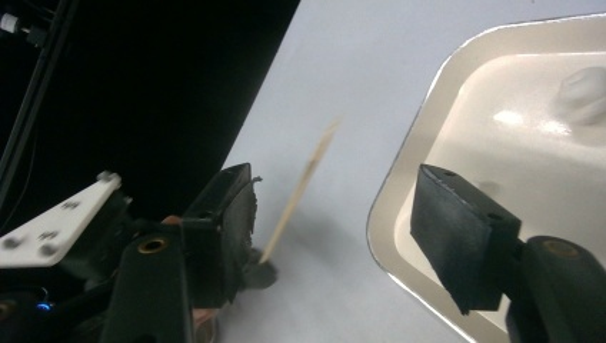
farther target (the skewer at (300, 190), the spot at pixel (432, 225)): The skewer at (300, 190)
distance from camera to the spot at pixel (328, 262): 24.2 cm
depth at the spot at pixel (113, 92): 90.2 cm
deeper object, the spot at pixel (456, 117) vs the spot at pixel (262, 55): The spot at pixel (262, 55)
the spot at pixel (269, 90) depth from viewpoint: 45.2 cm
